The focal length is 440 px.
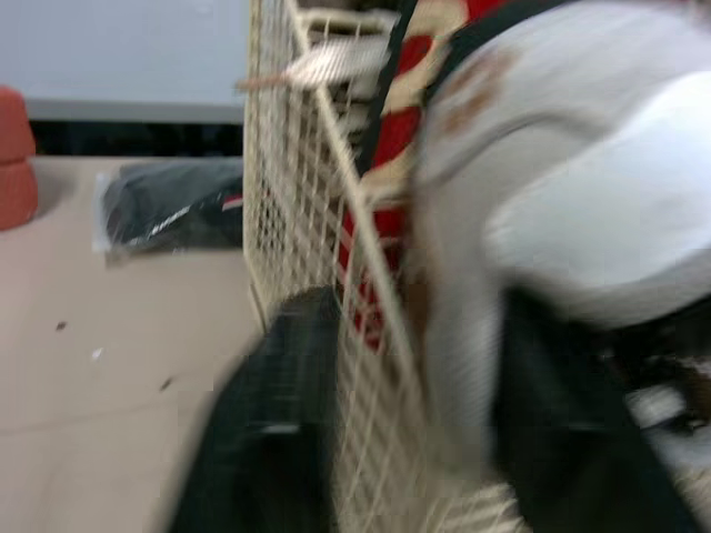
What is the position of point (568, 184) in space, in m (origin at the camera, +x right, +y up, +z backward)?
(0.030, 0.011, -0.061)

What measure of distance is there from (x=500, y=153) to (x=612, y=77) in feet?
0.064

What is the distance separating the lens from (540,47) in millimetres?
82

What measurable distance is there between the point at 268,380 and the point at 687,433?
0.205ft

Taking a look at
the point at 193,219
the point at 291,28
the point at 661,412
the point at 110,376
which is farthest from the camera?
the point at 193,219

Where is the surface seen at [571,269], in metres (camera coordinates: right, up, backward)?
(0.031, -0.001, -0.062)

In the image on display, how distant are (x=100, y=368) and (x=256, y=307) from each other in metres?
0.099

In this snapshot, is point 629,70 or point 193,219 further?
point 193,219

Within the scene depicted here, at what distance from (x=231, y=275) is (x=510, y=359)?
287 millimetres

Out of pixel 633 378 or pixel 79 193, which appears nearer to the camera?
pixel 633 378

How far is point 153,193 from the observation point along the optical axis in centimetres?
34.7

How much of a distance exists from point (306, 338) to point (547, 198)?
4.1 cm

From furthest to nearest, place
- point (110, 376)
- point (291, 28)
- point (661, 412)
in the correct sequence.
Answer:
point (110, 376)
point (291, 28)
point (661, 412)

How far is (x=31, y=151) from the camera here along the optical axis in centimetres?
31.1

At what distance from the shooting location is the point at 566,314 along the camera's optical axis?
2.58 inches

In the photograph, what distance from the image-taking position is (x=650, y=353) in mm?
65

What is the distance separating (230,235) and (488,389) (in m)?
0.305

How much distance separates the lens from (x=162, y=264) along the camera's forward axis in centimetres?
32.3

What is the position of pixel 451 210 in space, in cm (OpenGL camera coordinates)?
(1.7, 0.9, -8.1)

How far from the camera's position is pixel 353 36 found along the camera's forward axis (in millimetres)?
160

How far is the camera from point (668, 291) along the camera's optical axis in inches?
2.39

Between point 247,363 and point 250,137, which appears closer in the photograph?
point 247,363

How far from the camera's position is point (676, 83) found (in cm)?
6.0
